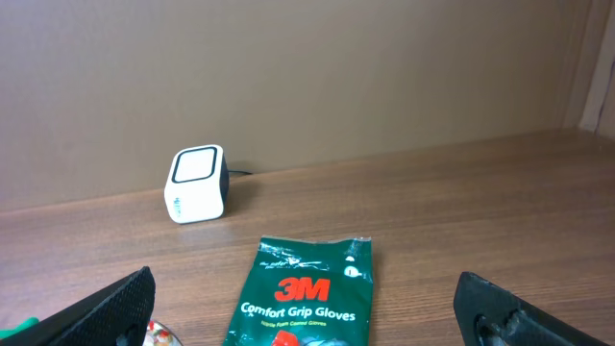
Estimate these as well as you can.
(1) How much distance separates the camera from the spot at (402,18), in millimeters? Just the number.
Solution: 527
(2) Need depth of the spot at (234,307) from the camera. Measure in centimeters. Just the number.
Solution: 33.3
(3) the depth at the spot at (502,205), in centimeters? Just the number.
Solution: 42.4
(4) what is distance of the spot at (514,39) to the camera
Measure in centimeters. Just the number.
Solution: 54.7
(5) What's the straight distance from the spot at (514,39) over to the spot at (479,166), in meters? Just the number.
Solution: 0.238
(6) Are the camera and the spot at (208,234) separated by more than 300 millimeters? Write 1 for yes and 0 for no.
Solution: 1
